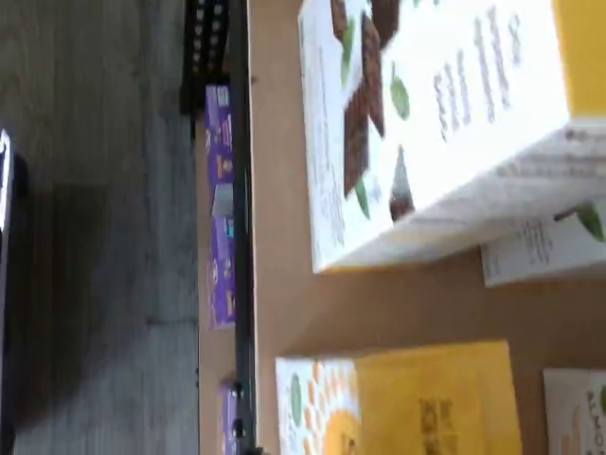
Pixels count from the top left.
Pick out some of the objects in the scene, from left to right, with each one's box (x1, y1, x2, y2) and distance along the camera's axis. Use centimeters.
purple box: [205, 86, 234, 185]; 77.3 cm
purple box: [218, 385, 237, 455]; 75.5 cm
yellow and white box: [276, 342, 522, 455]; 14.7 cm
white snack box: [276, 358, 360, 455]; 18.9 cm
white snack box: [298, 0, 606, 272]; 15.0 cm
white snack box: [482, 199, 606, 286]; 24.2 cm
white snack box: [544, 369, 606, 455]; 28.1 cm

